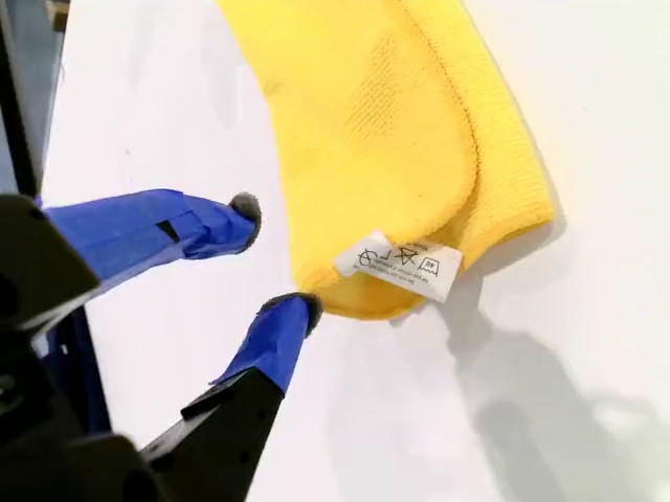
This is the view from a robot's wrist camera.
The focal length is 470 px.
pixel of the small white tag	(397,264)
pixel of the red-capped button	red-capped button not found
